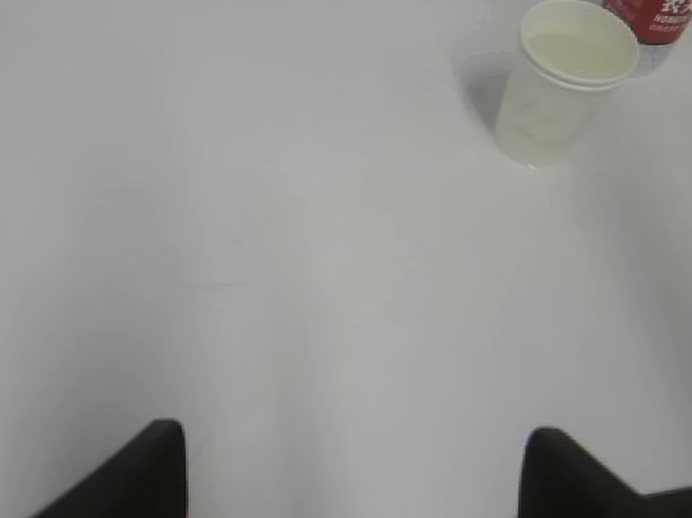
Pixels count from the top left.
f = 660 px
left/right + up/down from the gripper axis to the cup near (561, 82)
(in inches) right by 4.6 in, then up by 1.8 in
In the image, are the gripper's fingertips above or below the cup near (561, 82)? below
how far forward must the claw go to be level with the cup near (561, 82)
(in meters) about 0.290 m
